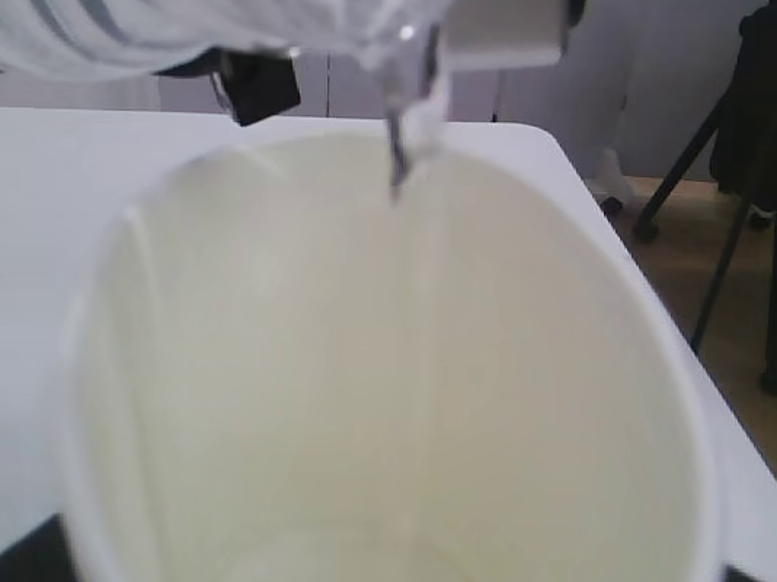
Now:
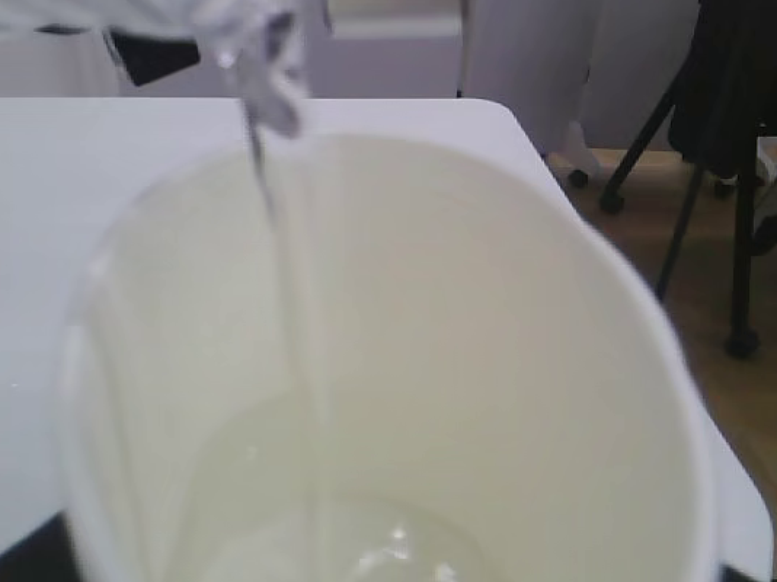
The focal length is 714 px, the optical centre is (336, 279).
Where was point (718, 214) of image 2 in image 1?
[755, 247]
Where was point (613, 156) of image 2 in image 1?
[648, 184]
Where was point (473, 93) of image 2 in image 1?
[510, 118]
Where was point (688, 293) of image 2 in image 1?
[723, 326]
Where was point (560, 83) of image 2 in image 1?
[597, 110]
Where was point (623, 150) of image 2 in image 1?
[659, 179]
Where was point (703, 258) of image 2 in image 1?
[739, 291]
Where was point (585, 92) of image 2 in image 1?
[622, 120]
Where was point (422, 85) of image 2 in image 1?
[458, 108]
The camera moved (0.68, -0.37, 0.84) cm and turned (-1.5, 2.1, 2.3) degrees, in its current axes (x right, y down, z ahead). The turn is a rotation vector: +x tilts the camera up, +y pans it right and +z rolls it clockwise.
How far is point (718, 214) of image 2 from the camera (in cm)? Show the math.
Same point in image 1: (755, 247)
Lens distortion: small
Corrected for the turn = (755, 247) rotated by (1.5, -2.1, -2.3) degrees = (719, 213)
Disparity in x = 719 - 718 = 1 px, too small to triangulate
Depth by eye ≈ 209.7 cm
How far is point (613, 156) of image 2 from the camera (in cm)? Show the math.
Same point in image 1: (648, 184)
Lens distortion: small
Corrected for the turn = (648, 184) rotated by (1.5, -2.1, -2.3) degrees = (614, 155)
Disparity in x = 614 - 613 = 1 px, too small to triangulate
Depth by eye ≈ 228.7 cm
